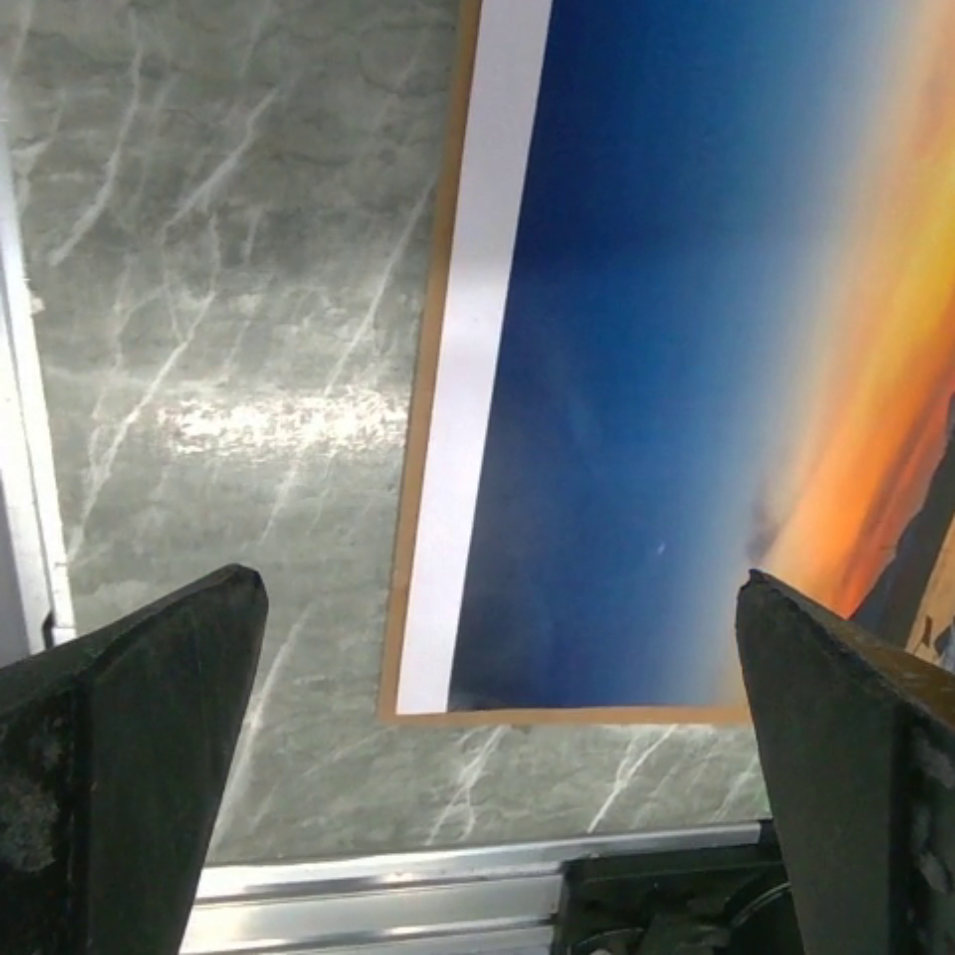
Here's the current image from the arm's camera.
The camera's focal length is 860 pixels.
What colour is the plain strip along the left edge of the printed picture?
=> White
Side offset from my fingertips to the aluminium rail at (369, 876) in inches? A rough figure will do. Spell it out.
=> two inches left
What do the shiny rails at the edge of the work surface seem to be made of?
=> They seem to be made of metal, probably aluminium.
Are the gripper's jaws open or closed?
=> Open
